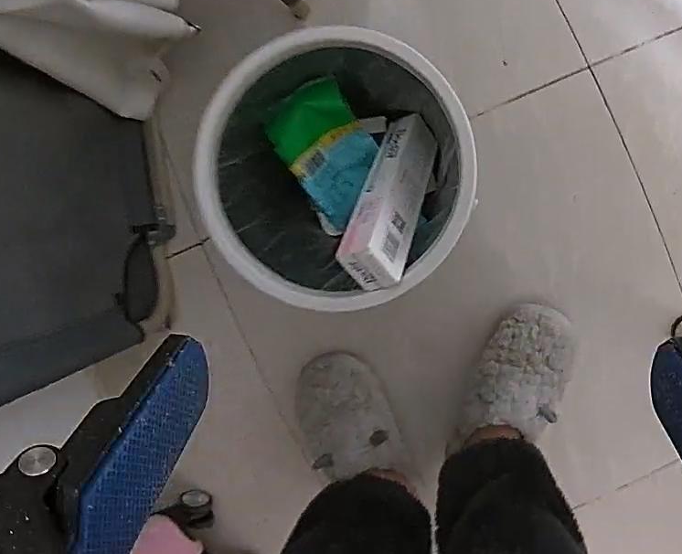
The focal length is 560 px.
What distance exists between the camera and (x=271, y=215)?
1.879 feet

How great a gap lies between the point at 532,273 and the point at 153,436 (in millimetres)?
669

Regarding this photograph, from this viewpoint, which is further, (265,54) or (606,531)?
(606,531)

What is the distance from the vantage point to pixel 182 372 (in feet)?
0.36

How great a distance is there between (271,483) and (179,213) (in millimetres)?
416

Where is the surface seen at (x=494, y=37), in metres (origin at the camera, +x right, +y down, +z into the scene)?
(0.195, -0.307, 0.664)

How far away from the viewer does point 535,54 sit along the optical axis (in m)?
0.66

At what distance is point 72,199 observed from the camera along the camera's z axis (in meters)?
0.61

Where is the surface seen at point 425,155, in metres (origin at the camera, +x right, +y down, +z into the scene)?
(0.084, -0.121, 0.553)

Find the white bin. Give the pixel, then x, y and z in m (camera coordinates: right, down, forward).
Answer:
(214,191), at (-0.115, -0.073, 0.496)

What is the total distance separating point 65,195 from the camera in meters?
0.59

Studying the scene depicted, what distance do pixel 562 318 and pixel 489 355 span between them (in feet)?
0.36

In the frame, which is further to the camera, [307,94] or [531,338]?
[531,338]

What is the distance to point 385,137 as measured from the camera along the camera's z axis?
55.3cm

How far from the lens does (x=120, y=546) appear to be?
79 millimetres

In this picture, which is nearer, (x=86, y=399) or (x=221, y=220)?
(x=221, y=220)

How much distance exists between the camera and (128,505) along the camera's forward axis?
8.3 cm

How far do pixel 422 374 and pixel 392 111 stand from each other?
1.161ft
